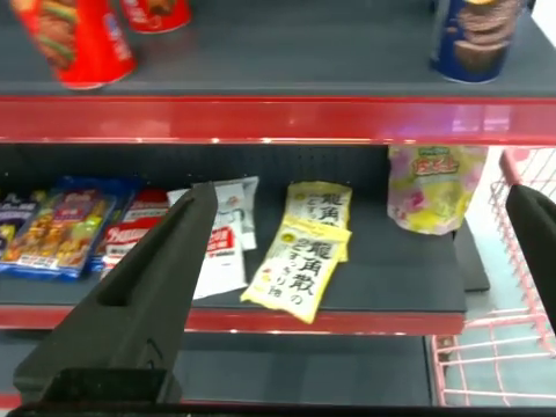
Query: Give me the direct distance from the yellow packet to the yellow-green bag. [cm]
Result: That's roughly 26 cm.
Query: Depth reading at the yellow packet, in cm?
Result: Roughly 69 cm.
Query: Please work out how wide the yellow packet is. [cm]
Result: It's about 12 cm across.
